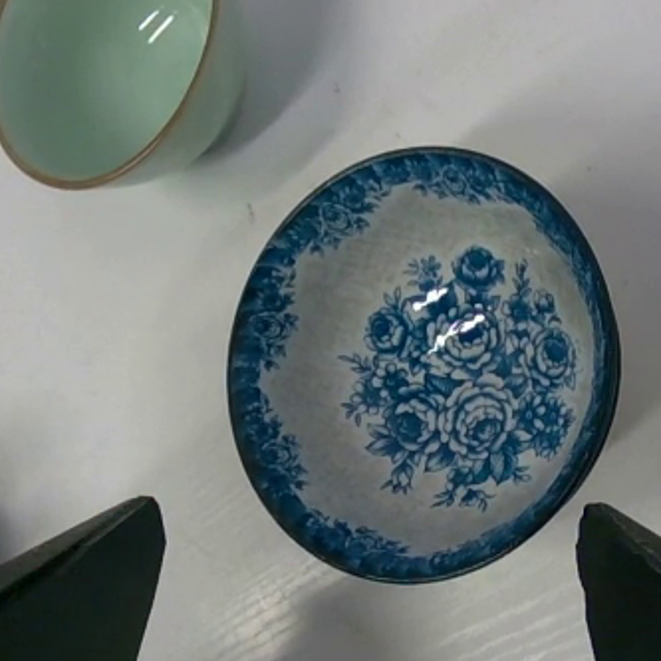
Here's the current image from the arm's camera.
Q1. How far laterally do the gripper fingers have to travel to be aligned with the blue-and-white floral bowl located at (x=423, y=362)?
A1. Right: 0.6 inches.

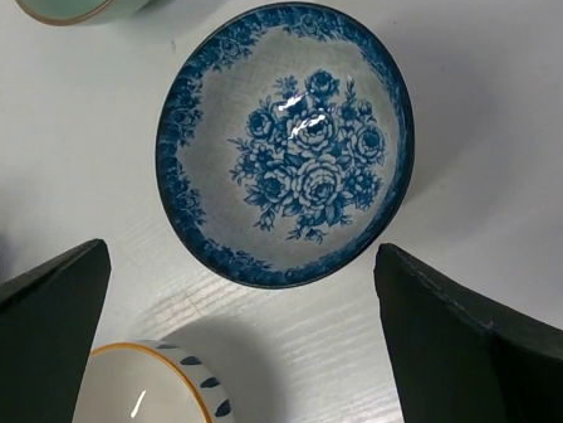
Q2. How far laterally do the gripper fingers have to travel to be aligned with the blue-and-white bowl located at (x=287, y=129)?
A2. Right: 0.8 inches.

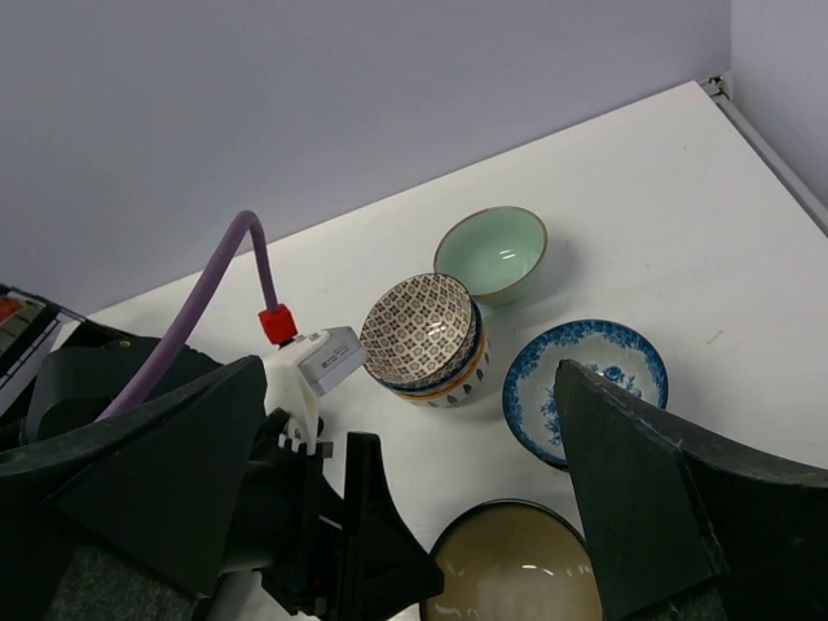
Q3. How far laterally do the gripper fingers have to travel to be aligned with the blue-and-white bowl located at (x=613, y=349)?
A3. Right: 6.1 inches.

